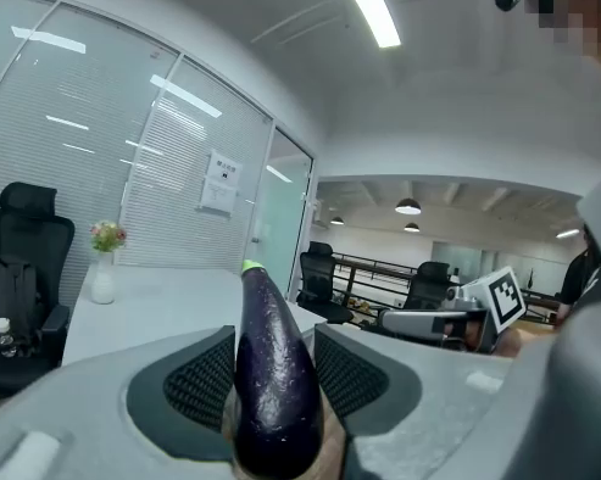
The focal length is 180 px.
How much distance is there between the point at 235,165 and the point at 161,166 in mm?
645

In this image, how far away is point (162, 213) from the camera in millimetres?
1069

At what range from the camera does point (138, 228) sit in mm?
943

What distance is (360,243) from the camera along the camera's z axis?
17.562 feet

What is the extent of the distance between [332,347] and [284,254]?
231.9cm

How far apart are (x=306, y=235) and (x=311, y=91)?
7.092 ft

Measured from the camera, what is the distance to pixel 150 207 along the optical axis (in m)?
0.993

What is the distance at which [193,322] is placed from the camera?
1.935ft

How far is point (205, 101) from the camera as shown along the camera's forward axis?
1150 millimetres

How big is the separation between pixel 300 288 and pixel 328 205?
3625mm

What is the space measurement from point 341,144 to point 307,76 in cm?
115.2

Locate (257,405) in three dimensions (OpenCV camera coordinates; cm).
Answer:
(-1.8, 7.8, 6.8)

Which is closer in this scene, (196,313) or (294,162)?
(196,313)

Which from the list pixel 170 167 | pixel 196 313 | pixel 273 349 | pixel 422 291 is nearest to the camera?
pixel 273 349

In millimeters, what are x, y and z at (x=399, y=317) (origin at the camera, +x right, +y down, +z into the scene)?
(115, 89, 195)

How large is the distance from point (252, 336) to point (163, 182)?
1.389 m

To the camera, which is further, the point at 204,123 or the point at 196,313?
the point at 204,123

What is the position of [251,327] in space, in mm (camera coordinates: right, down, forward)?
(-28, 51, 100)

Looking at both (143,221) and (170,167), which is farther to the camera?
(170,167)

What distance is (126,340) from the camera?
0.357 m

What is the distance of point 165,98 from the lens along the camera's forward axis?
894 mm

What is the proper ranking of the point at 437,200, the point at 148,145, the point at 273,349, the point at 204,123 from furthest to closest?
the point at 437,200 → the point at 204,123 → the point at 148,145 → the point at 273,349

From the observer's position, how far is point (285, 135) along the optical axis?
6.682ft
